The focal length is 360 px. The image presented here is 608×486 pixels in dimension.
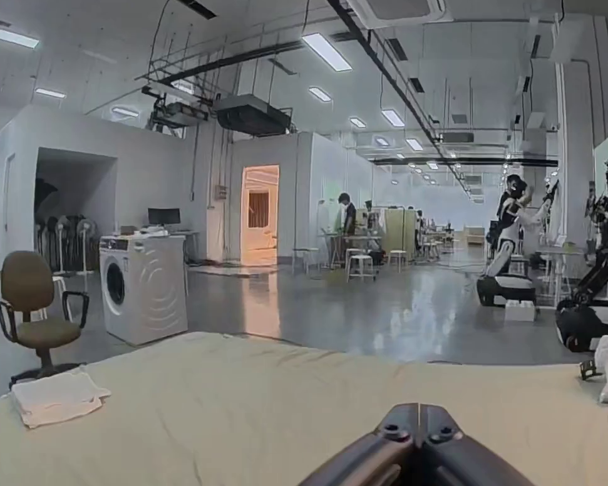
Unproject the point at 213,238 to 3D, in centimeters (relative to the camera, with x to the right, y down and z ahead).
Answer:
(-213.4, -10.6, 828.8)

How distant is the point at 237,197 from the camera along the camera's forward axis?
8.504 m

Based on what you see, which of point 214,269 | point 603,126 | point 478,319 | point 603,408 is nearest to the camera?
point 603,408

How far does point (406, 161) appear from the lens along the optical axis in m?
7.516

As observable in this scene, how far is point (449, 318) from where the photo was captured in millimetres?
3415

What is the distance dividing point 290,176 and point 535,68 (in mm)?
5867

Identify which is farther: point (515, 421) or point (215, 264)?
point (215, 264)

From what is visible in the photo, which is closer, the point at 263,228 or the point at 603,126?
the point at 603,126

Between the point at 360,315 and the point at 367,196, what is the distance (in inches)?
197.43

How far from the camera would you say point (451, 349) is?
249.8cm

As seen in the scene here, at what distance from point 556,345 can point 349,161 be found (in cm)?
668.5

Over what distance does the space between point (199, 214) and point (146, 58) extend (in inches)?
164.85

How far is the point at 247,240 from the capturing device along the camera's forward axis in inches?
333.34

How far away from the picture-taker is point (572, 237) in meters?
4.555

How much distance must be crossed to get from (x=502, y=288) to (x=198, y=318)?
10.931 feet

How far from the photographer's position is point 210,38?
7.140 metres

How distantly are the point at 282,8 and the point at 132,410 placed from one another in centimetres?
698.7

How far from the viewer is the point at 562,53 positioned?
3405 mm

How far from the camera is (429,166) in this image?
24.367ft

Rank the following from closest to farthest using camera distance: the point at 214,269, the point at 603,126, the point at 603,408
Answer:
the point at 603,408 < the point at 603,126 < the point at 214,269

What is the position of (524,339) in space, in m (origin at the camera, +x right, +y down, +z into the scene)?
(1.801, 0.831, 2.490)

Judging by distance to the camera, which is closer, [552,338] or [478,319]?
[552,338]

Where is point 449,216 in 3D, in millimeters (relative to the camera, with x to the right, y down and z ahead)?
(3121, -593, 7244)
